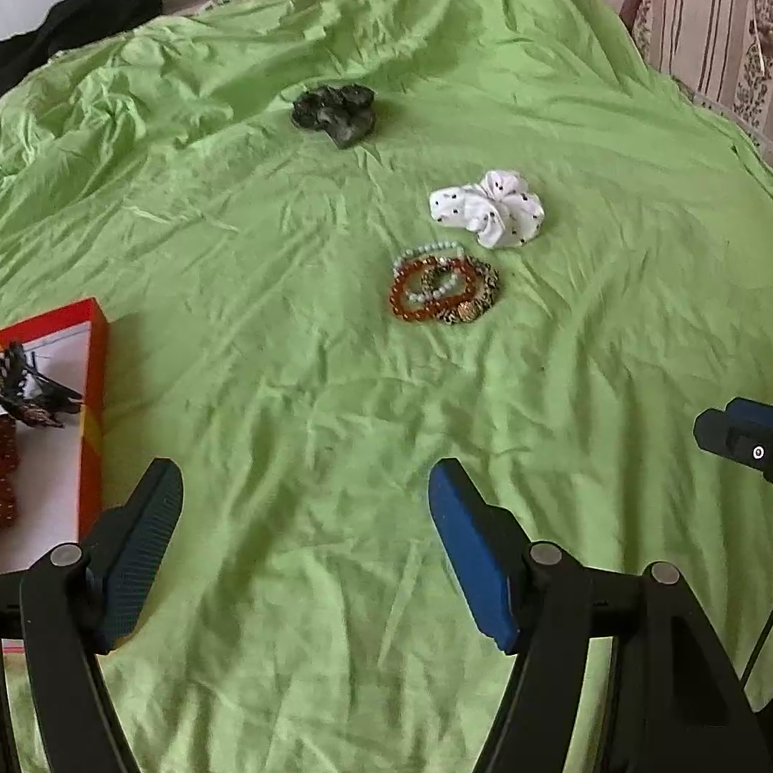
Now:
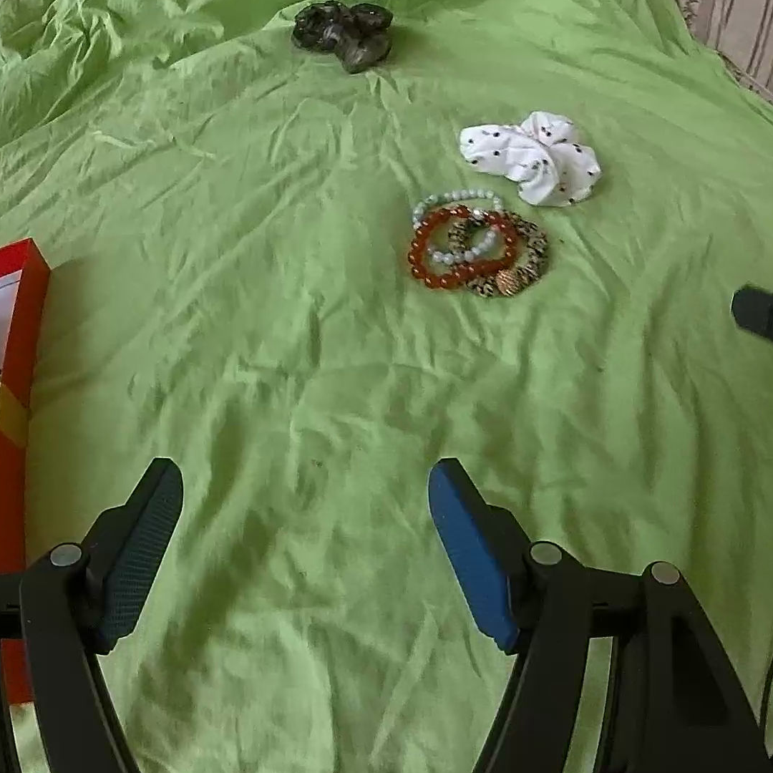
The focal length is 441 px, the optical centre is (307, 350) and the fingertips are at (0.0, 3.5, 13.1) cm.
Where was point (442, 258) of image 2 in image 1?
[416, 298]
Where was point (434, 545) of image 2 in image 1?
[416, 497]
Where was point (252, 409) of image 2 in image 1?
[279, 414]
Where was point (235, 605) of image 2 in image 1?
[272, 549]
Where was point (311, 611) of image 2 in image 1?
[327, 547]
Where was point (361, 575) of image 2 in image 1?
[362, 519]
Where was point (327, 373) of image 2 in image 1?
[333, 387]
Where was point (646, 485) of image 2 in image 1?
[583, 449]
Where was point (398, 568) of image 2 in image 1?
[388, 513]
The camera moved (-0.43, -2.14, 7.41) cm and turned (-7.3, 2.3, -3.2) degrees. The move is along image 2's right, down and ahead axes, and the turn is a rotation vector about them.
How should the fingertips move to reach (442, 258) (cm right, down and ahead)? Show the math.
In image 1: (416, 298)
Lens distortion: too large to triangulate
Depth by eye ≈ 22.0 cm
Right of the camera ≈ 7.1 cm
Down from the camera ≈ -4.8 cm
From the fingertips = (right, down, depth) − fingertips = (7.1, -4.8, 22.0) − (0.0, 3.5, 13.1) = (7.1, -8.3, 8.9) cm
Would the fingertips close on that exact spot? no
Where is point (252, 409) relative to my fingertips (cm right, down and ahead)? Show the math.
In image 1: (279, 414)
Lens distortion: small
Without the rotation = (279, 414) rotated by (7.3, -2.3, 3.2) degrees = (260, 355)
Parallax in y = 355 − 409 = -54 px
Pixels from centre = 355 − 350 = 5 px
Depth = (focal length × move down − pixels from centre × move ahead) ÷ parallax = (441 × (-2.14) − 5 × 7.41) ÷ (-54) = (-943.74 − 37.05) ÷ (-54) = -980.79 ÷ (-54) = 18.2 cm
Right of the camera = (x − centre x) × depth ÷ focal length = (252 − 307) × 18.2 ÷ 441 = -2.3 cm
Down from the camera = (y − centre y) × depth ÷ focal length = (409 − 350) × 18.2 ÷ 441 = 2.4 cm
From the fingertips = (right, down, depth) − fingertips = (-2.3, 2.4, 18.2) − (0.0, 3.5, 13.1) = (-2.3, -1.1, 5.1) cm
Would the fingertips close on that exact spot? no
